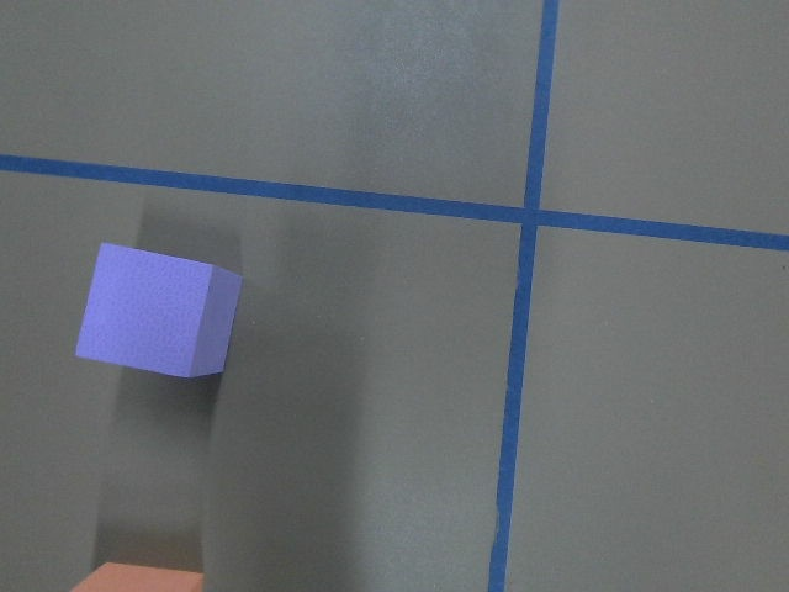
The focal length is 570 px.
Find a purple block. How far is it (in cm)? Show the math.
Location: (160, 311)
Opposite edges: (87, 298), (231, 328)
Size in the image = √((231 - 87)² + (328 - 298)²) = 147 px
Real size ≈ 8.0 cm
Depth = focal length · real size / size in the image = 570 · 8.0 / 147 = 31.0 cm
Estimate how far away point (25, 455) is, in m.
0.347
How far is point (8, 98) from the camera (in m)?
0.362
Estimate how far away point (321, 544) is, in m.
0.346
